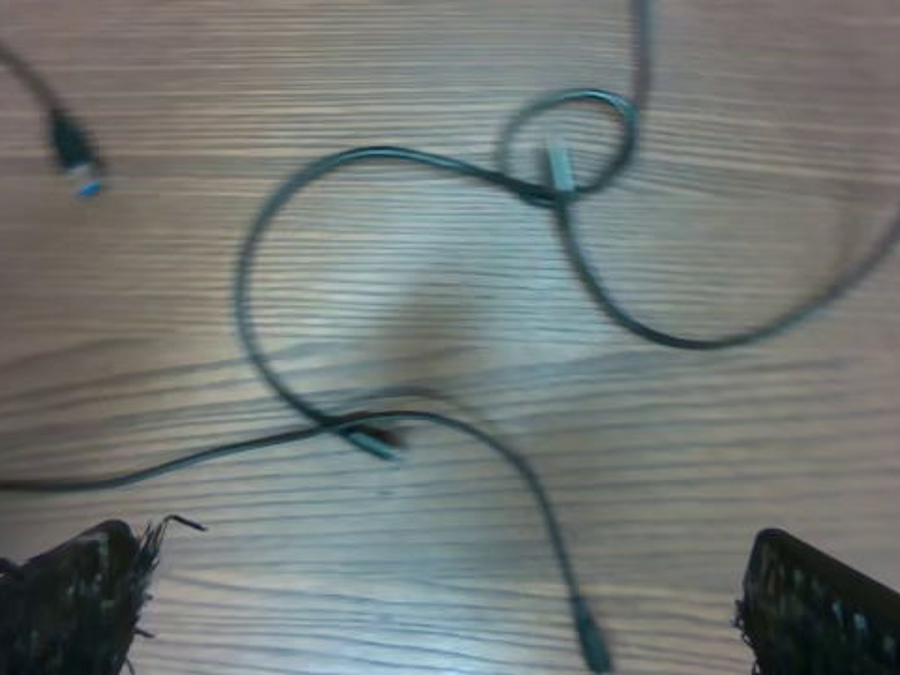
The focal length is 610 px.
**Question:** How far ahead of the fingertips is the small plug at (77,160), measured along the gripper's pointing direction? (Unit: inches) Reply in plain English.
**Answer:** The small plug at (77,160) is 9.4 in ahead.

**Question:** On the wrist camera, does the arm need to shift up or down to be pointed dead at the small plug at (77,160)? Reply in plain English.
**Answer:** Direction: up.

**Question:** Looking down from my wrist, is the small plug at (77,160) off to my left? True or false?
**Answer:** true

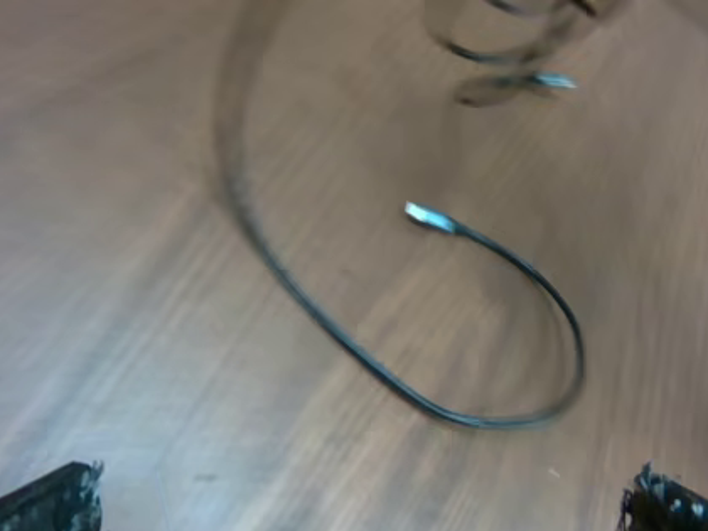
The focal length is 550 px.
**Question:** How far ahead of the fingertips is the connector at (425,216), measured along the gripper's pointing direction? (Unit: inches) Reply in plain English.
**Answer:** The connector at (425,216) is 11.1 in ahead.

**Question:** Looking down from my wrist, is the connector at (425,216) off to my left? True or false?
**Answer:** false

